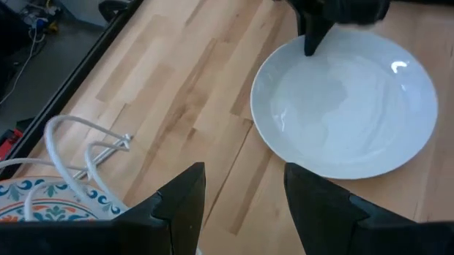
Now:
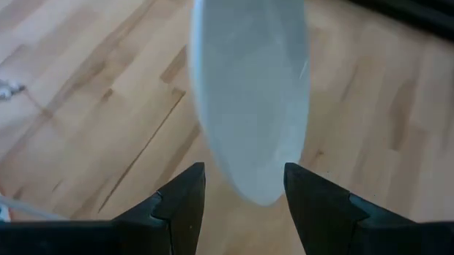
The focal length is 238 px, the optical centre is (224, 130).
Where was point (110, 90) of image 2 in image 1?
[192, 129]
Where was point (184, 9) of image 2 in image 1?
[240, 47]
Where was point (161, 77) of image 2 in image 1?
[231, 111]
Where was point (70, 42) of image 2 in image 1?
[157, 95]
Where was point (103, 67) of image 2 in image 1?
[184, 111]
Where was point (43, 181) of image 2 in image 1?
hidden
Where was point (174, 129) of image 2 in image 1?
[250, 155]
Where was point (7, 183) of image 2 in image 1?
hidden
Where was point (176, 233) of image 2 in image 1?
on the gripper
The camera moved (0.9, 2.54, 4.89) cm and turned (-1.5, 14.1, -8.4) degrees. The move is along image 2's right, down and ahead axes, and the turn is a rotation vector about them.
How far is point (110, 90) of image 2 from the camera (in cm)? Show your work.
Same point in image 1: (192, 129)
Lens distortion: small
Without the rotation = (192, 129) rotated by (1.5, -14.1, 8.4) degrees = (130, 113)
Shift in y = 113 - 90 = 23 px
Pixels from centre = 113 - 130 = -17 px
Depth = (focal length * move down - pixels from centre * move ahead) / shift = (238 * 2.54 - (-17) * 4.89) / 23 = (604.52 - (-83.13)) / 23 = 687.65 / 23 = 29.9 cm
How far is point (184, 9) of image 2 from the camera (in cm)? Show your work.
Same point in image 1: (240, 47)
Lens distortion: small
Without the rotation = (240, 47) rotated by (1.5, -14.1, 8.4) degrees = (194, 38)
Shift in y = 38 - 9 = 29 px
Pixels from centre = 38 - 130 = -92 px
Depth = (focal length * move down - pixels from centre * move ahead) / shift = (238 * 2.54 - (-92) * 4.89) / 29 = (604.52 - (-449.88)) / 29 = 1054.4 / 29 = 36.4 cm
